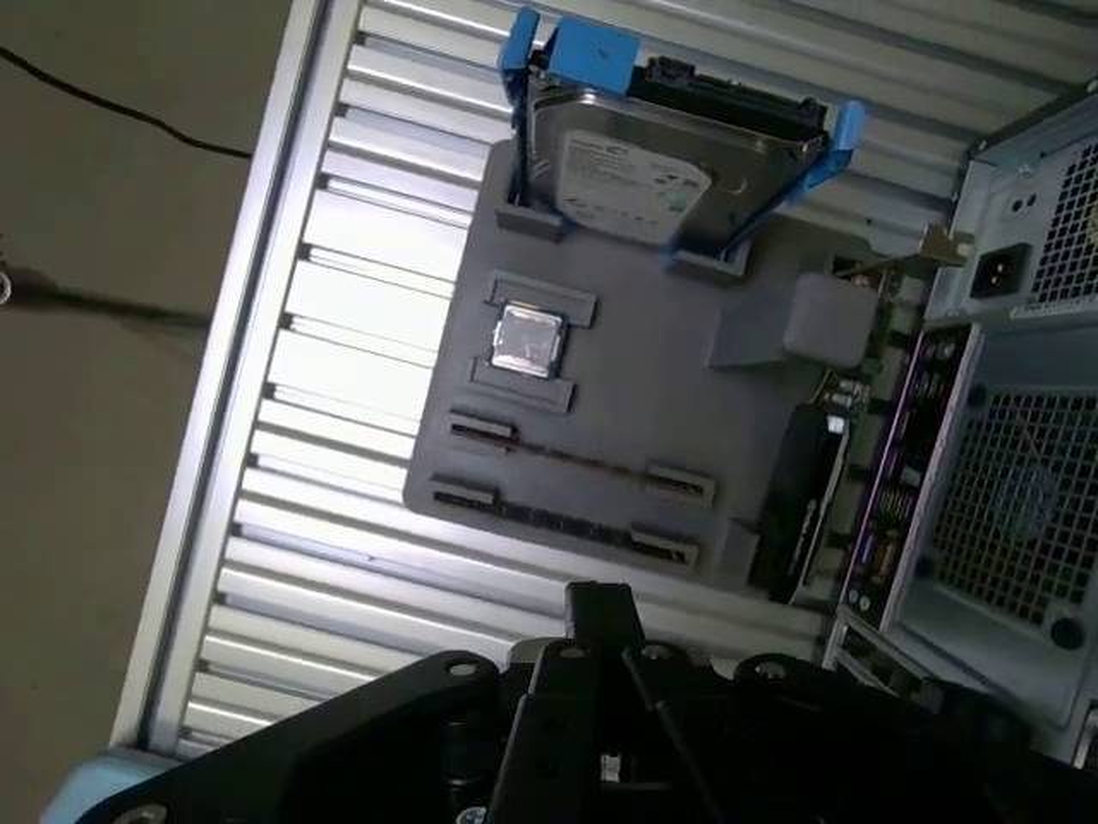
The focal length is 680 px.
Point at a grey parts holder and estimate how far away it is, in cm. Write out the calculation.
Pixel: (635, 455)
Edges: (585, 553), (664, 258)
Size in the image = √((664 − 585)² + (553 − 258)²) = 305 px
True size ≈ 16.5 cm
Depth = focal length × true size ÷ size in the image = 680 × 16.5 ÷ 305 = 36.8 cm
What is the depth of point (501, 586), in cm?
38.0
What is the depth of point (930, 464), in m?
0.326
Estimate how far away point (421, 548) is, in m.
0.378
